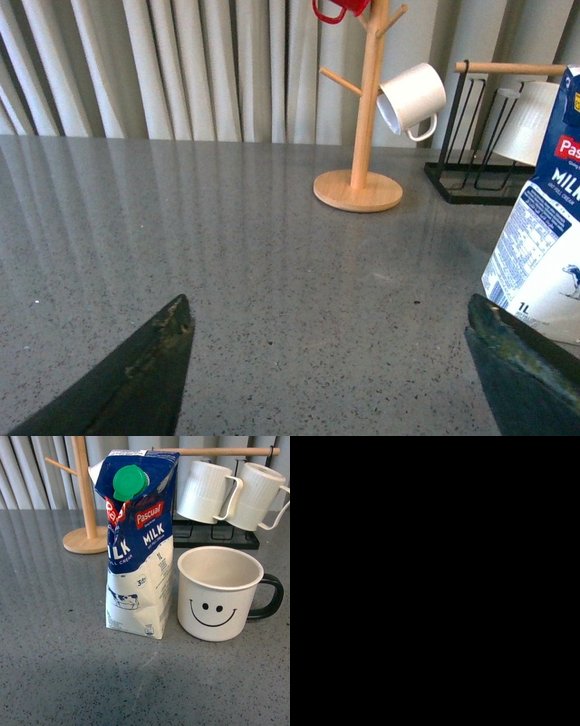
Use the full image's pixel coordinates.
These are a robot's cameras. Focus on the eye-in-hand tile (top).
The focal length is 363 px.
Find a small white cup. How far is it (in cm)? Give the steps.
Position in the image: (412, 99)
Endpoints: (384, 121), (444, 89)
Span in pixels = sqrt((444 - 384)^2 + (121 - 89)^2) = 68 px
True span ≈ 8.4 cm
Depth = focal length * true span / span in pixels = 363 * 8.4 / 68 = 44.8 cm
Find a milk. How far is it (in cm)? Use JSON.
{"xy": [544, 228], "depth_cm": 26.7}
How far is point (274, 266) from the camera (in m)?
0.37
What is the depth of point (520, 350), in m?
0.08
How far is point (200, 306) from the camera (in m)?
0.32
